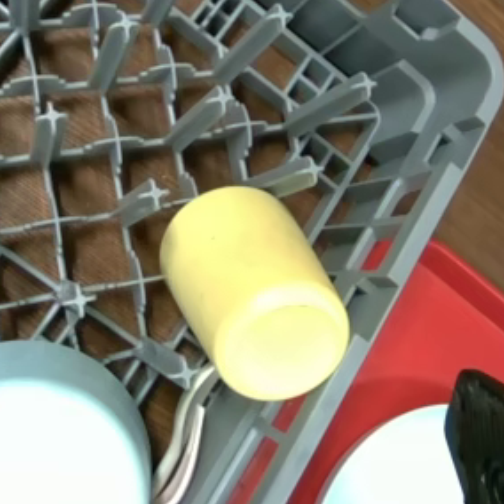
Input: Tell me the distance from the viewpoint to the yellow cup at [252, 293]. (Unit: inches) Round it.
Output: 9 inches
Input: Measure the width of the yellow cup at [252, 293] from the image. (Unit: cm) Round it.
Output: 6 centimetres
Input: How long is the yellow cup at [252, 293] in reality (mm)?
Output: 101 millimetres
